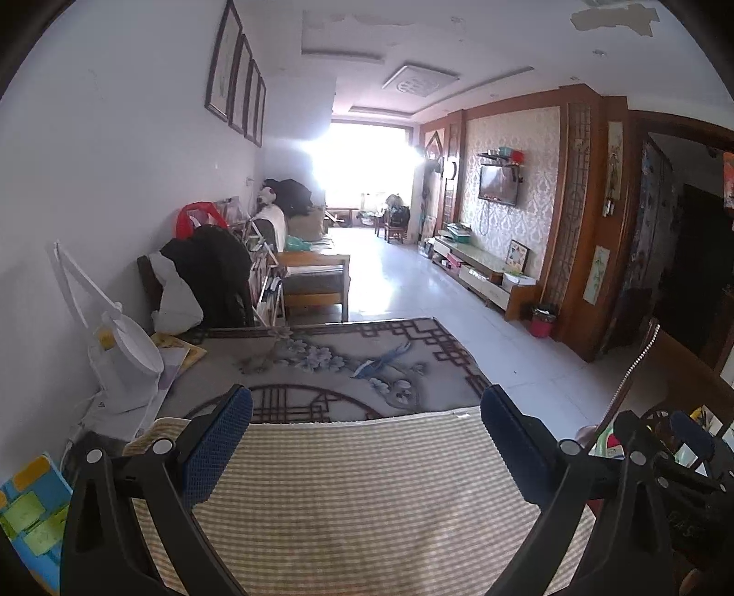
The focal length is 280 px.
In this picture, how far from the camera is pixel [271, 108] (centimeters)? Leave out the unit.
268.1
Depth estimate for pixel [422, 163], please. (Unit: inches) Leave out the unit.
184.1
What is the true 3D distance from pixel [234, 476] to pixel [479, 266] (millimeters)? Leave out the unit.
3077
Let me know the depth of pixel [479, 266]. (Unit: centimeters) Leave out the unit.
297.0
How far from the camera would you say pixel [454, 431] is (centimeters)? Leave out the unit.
44.3
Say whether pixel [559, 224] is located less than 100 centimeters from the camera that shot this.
No
